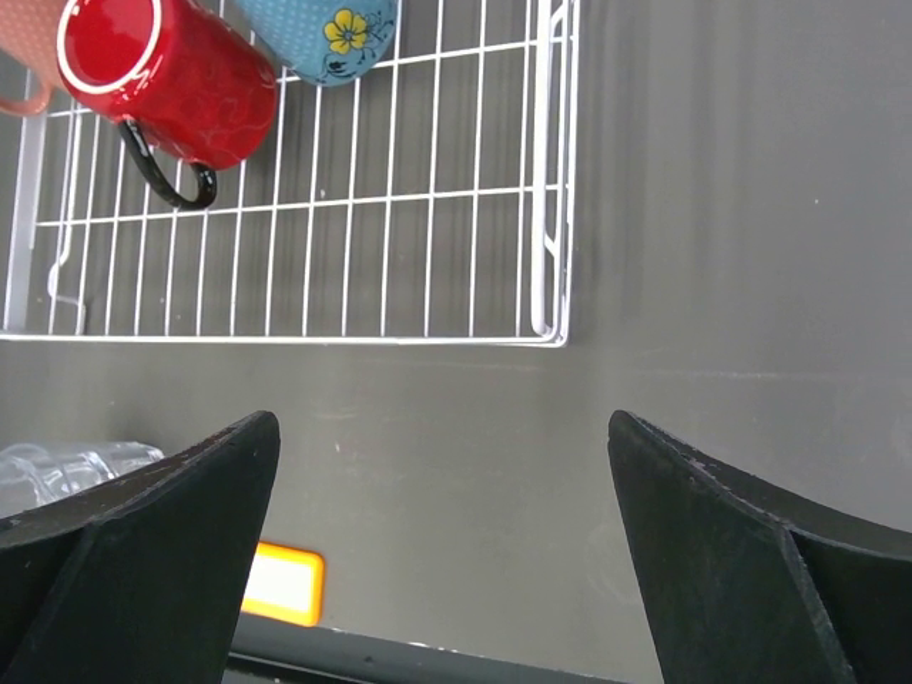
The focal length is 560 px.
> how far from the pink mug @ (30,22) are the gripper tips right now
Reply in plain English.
Distance is 358 millimeters.
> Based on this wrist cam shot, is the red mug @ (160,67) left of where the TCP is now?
Yes.
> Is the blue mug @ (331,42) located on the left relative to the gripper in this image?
Yes.
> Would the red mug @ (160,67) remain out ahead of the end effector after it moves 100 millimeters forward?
Yes.
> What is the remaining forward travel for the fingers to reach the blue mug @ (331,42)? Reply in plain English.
Approximately 250 millimeters.
